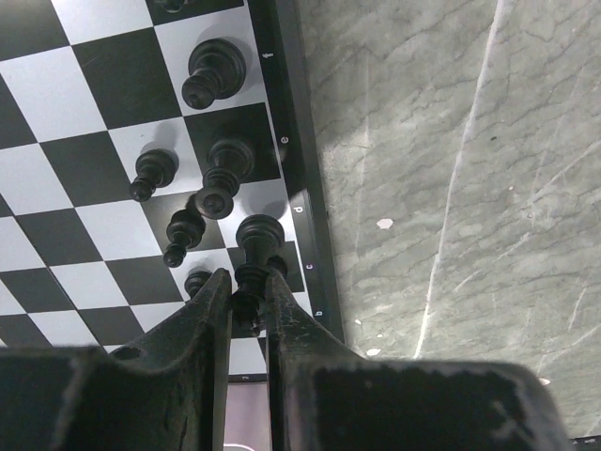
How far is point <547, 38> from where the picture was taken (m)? 0.148 metres
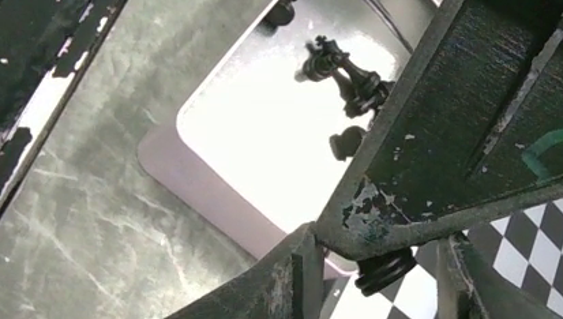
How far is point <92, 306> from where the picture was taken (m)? 0.275 metres
